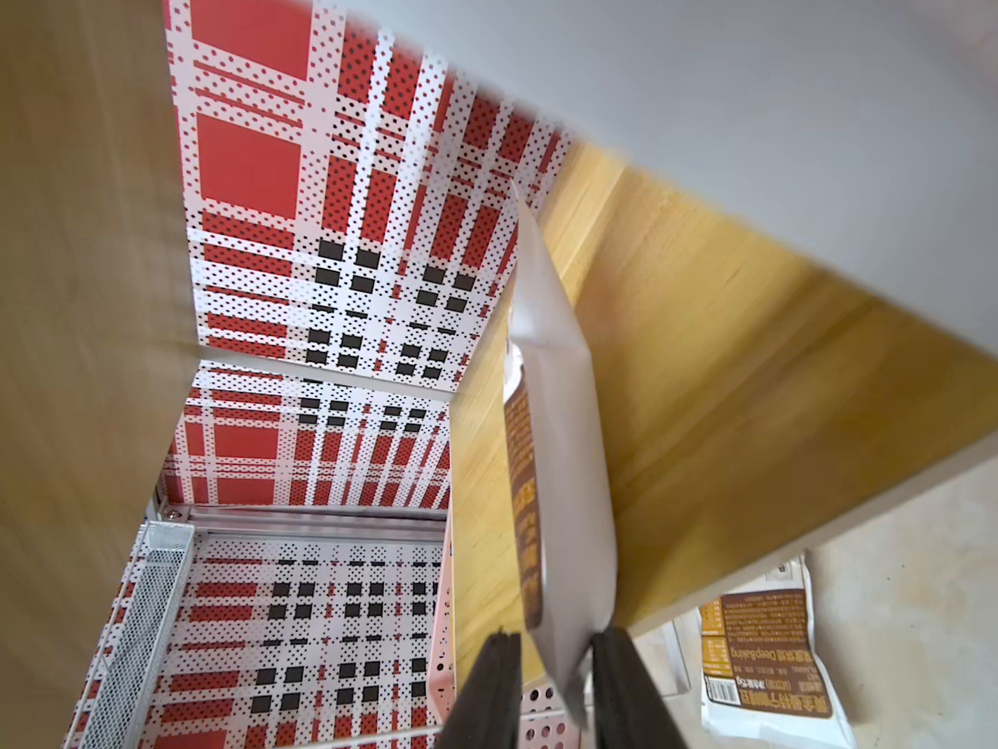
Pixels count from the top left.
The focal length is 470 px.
1. Across and up/down, how far is the bag at <767, 693> from where the TCP is pointing? Give it in cm. Round it.
right 11 centimeters, down 15 centimeters
2. With 20 centimeters more along my pointing direction, would I still be short of the bag at <767, 693>?
no
